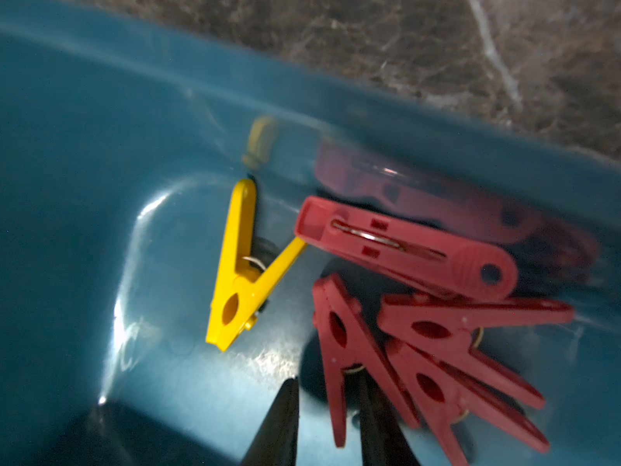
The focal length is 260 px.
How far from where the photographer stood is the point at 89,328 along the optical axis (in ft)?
0.359

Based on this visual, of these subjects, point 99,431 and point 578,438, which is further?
point 99,431

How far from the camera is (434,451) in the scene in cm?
9.2

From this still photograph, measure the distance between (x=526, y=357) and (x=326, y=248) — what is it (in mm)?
77

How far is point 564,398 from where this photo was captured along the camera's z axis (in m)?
0.082

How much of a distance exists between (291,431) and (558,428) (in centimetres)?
9.2

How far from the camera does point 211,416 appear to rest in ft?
0.360

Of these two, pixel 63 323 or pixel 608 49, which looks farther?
pixel 63 323

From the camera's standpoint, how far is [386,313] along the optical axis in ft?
0.268

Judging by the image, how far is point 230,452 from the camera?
4.30 inches

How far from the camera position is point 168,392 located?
11.3cm

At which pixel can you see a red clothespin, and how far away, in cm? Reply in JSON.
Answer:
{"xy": [343, 350], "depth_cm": 8.4}

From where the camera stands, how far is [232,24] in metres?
0.099

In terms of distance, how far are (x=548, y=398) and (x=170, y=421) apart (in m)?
0.146

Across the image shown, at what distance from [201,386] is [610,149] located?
166mm

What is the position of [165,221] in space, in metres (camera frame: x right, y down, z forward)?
(-0.057, -0.004, 0.106)

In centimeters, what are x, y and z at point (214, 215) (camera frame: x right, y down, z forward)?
(-3.6, -0.6, 10.2)
